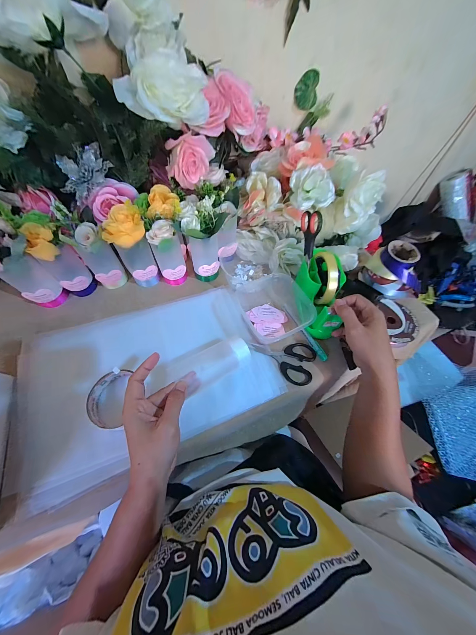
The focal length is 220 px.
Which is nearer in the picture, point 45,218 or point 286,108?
point 45,218

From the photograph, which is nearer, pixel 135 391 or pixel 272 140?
pixel 135 391

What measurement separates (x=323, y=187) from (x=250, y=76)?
0.832ft

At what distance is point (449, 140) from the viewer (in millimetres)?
802

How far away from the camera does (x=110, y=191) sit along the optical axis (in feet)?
1.209

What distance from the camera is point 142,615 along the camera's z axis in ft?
0.620

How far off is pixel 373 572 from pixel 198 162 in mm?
540

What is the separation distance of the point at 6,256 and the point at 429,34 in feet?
3.097

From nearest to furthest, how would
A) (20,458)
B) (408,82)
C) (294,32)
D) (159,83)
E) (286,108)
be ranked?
(159,83)
(20,458)
(294,32)
(286,108)
(408,82)

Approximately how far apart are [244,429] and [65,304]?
0.419 metres

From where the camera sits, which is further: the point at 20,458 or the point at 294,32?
the point at 294,32

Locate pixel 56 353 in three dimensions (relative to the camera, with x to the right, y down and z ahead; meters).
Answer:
(-0.303, 0.060, 0.372)

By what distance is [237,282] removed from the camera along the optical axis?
0.469 meters

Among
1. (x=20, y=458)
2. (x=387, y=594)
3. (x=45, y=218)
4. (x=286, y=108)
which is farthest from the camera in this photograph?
(x=286, y=108)

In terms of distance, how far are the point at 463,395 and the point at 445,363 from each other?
0.483 ft

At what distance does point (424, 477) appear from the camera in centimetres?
72.2

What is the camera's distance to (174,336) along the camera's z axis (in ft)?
1.317

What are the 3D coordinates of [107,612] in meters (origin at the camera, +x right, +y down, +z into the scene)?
(-0.132, 0.298, 0.225)

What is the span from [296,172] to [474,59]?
0.709 meters

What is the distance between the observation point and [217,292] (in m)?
0.448

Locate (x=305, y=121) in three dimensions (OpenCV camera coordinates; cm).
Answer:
(15.7, -45.6, 51.8)

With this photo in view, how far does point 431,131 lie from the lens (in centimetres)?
75.3

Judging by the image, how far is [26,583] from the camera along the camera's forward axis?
0.539 meters
